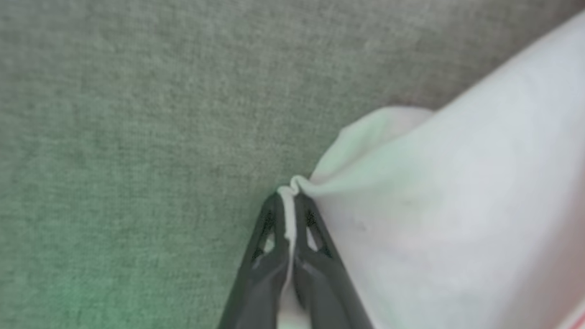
Camera distance of the spot at column 362, row 24 in centimeters? Answer: The spot at column 362, row 24 appears at a camera distance of 7.6 cm.
Give the 3D distance separating the spot at column 178, row 171 and the spot at column 328, row 58. Use centimeters. Answer: Going straight from the spot at column 178, row 171 to the spot at column 328, row 58 covers 4.2 cm.
Estimate the camera's range to the spot at column 92, row 149. Use centimeters. Answer: The spot at column 92, row 149 has a depth from the camera of 7.7 cm.
What is the true 3D distance from the spot at column 64, row 295 to the spot at column 195, row 17 in centimeters? Answer: Straight-line distance, the spot at column 64, row 295 to the spot at column 195, row 17: 7.4 cm.
Under 13 cm from the camera, the spot at column 195, row 17? Return a boolean. Answer: True
